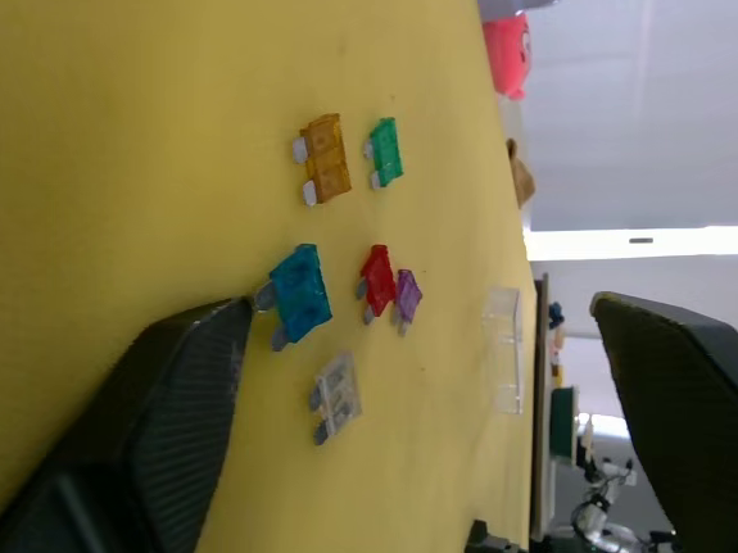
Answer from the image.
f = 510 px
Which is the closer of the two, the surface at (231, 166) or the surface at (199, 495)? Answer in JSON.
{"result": "surface at (199, 495)"}
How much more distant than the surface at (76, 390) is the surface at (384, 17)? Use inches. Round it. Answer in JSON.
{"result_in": 4}
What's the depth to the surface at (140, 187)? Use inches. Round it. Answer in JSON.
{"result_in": 3}
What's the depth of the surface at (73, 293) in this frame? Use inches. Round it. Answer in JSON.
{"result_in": 3}
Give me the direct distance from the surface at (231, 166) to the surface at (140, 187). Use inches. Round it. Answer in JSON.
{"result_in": 1}
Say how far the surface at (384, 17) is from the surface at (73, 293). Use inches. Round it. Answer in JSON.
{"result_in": 6}
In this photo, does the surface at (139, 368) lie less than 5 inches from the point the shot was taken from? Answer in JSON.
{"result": true}
